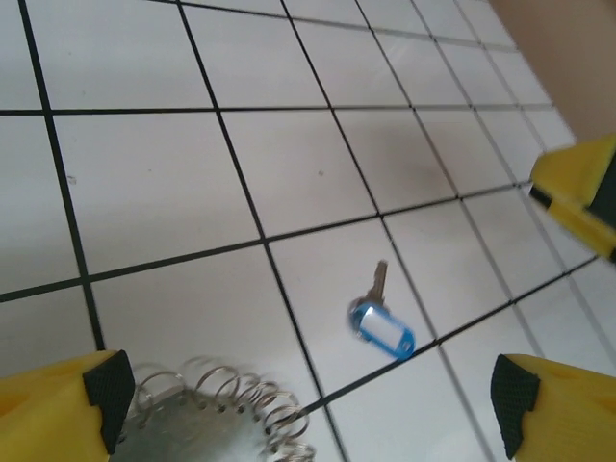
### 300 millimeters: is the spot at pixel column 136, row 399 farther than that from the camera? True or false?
False

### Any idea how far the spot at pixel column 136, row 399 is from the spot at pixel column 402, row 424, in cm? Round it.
15 centimeters

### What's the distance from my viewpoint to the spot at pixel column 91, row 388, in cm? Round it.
8 centimeters

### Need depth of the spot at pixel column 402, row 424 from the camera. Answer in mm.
229 millimeters

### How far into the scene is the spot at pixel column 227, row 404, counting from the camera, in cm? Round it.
19 centimeters

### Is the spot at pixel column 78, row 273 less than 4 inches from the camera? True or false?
False

